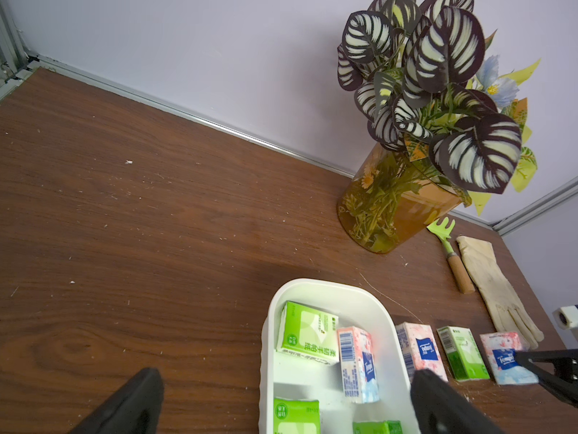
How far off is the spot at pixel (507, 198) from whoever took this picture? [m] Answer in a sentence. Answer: Looking through the camera, the spot at pixel (507, 198) is about 0.673 m away.
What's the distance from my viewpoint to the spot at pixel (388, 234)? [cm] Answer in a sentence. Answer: The spot at pixel (388, 234) appears at a camera distance of 42.8 cm.
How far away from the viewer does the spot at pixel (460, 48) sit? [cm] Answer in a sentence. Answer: Looking through the camera, the spot at pixel (460, 48) is about 22.4 cm away.
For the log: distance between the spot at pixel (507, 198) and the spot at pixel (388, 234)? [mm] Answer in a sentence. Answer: The spot at pixel (388, 234) lies at a distance from the spot at pixel (507, 198) of about 504 mm.
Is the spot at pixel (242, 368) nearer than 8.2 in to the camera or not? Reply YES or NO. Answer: NO.
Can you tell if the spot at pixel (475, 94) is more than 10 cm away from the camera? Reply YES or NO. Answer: YES.
